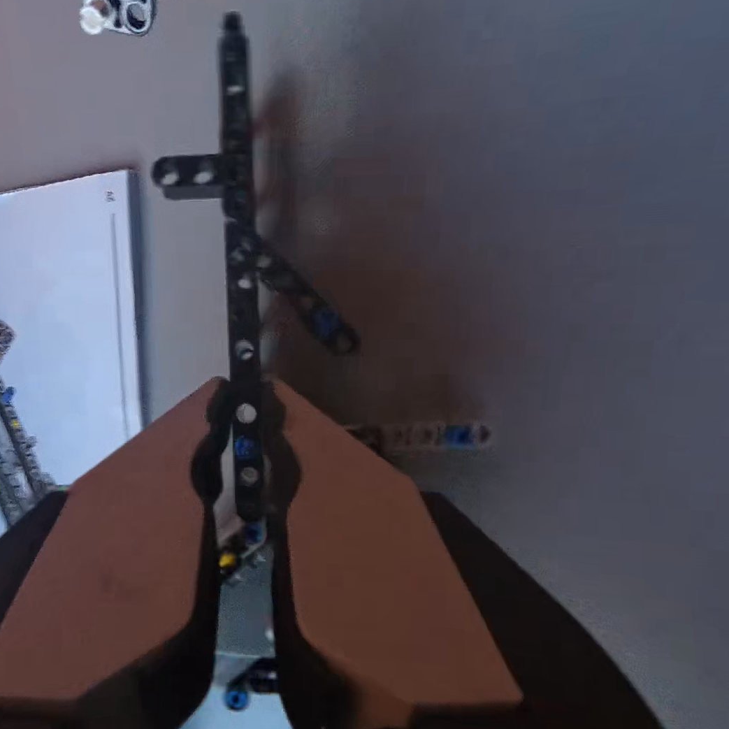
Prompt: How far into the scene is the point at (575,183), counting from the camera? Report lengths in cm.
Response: 18.6

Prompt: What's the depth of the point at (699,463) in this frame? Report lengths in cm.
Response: 17.6

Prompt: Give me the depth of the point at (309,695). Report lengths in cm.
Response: 6.9

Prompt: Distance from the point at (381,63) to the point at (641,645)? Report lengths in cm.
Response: 19.0

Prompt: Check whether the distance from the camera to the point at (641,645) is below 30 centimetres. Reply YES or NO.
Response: YES

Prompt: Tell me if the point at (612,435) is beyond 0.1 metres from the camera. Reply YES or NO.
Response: YES

